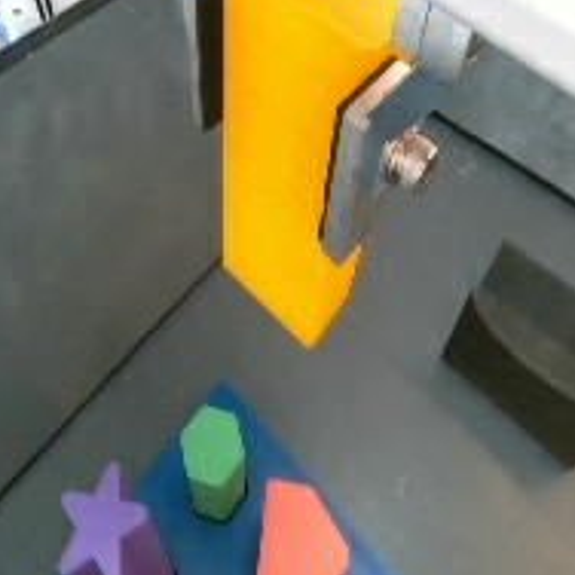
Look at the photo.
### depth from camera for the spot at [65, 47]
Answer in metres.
0.387

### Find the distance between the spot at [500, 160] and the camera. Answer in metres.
0.580

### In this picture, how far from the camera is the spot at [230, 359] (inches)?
17.4

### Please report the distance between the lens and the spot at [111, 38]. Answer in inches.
16.2

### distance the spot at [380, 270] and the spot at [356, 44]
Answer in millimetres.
392

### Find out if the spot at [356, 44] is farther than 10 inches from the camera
No

